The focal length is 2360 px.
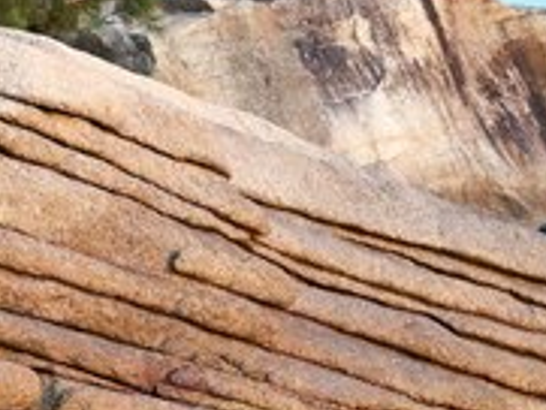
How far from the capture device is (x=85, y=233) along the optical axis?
1667cm

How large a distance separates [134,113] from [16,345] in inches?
84.0

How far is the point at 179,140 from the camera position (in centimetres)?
1742

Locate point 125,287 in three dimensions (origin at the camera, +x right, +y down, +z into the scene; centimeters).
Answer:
(-104, 58, 1660)

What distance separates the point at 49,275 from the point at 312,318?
7.93 feet

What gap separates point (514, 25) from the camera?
52.6 m

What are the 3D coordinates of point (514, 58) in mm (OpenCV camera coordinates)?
(5330, -3243, 52638)

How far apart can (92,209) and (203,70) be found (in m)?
32.5

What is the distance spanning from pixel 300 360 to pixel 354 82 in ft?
108

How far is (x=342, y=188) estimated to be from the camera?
1877cm

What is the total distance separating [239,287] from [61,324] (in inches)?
60.3

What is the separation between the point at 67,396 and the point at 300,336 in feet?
7.69

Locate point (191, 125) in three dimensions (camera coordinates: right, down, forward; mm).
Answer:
(-610, -598, 17676)

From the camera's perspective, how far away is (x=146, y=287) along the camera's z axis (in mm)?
16707

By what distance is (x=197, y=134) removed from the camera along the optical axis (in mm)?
17634

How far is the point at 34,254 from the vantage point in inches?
640

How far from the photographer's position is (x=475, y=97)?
5198cm

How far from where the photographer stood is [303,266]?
709 inches
